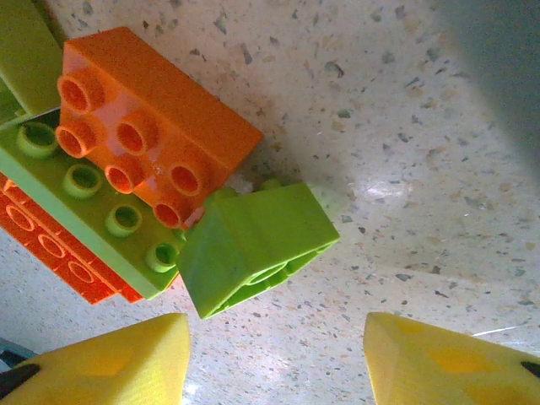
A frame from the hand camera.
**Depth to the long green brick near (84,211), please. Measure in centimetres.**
9.5 centimetres

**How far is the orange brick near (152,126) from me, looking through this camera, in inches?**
3.1 inches

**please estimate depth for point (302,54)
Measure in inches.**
2.9 inches

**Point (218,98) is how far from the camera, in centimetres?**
8.9 centimetres

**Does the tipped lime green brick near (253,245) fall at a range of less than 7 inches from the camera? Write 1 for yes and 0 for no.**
1

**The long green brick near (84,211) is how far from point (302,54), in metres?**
0.074 metres

